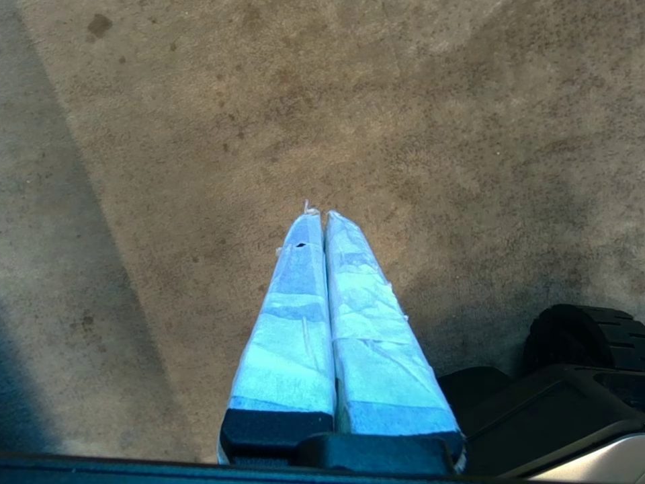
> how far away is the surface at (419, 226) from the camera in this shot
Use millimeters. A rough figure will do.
497
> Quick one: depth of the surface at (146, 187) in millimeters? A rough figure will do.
459
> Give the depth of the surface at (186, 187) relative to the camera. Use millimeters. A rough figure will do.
462
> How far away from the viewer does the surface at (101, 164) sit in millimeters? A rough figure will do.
448
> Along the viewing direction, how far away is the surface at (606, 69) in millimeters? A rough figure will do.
467
